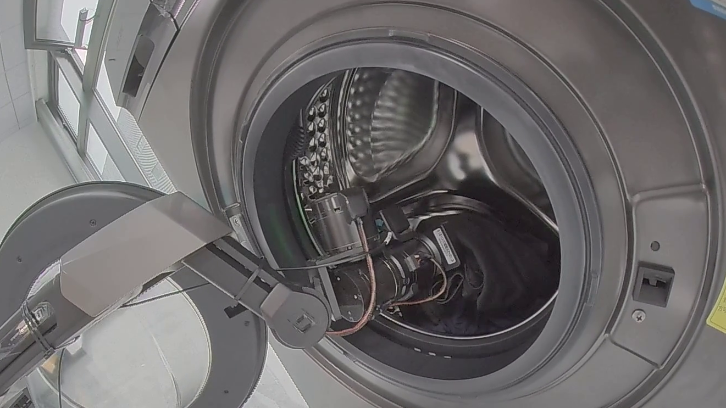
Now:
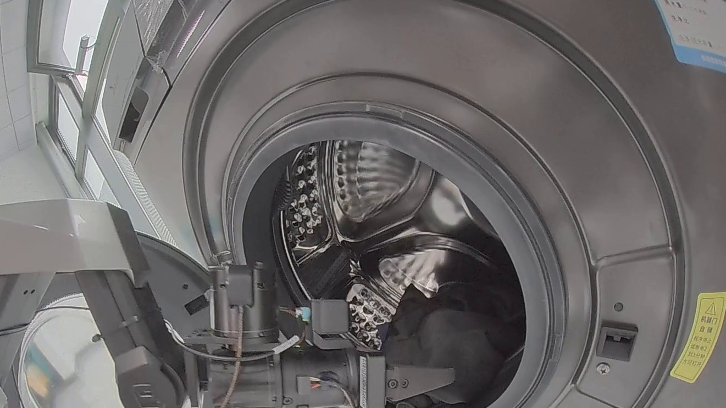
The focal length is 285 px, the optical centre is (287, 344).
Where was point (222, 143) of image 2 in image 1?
[233, 83]
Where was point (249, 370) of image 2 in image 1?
moved
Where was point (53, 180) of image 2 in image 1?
[55, 156]
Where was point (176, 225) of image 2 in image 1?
[182, 180]
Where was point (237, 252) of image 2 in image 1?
[249, 204]
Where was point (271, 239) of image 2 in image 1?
[283, 194]
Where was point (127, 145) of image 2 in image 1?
[131, 100]
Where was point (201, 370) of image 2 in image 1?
moved
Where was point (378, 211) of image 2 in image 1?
[392, 170]
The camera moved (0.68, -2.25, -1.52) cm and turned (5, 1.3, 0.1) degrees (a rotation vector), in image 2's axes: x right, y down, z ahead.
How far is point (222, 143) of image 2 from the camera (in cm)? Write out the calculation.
Match in image 1: (233, 83)
Lens distortion: too large to triangulate
Depth ≈ 21.4 cm
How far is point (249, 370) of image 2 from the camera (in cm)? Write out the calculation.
Match in image 1: it moved, so can't triangulate
Depth ≈ 21.1 cm
